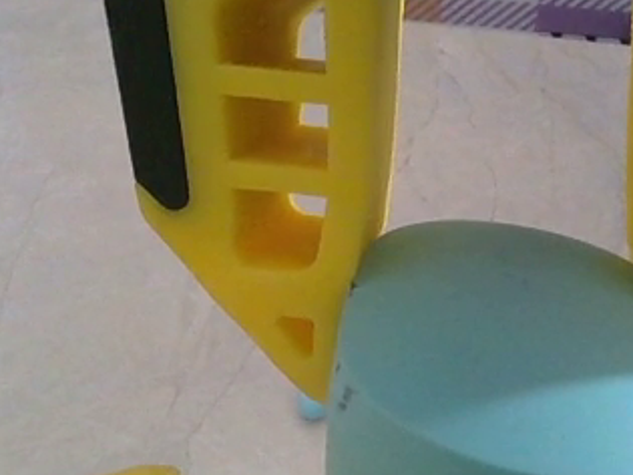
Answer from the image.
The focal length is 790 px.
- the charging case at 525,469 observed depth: 64 mm
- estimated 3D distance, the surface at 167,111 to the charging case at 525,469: 49 mm
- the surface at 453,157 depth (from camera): 512 mm
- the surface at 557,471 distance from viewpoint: 64 mm
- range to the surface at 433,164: 507 mm
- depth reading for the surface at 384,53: 79 mm
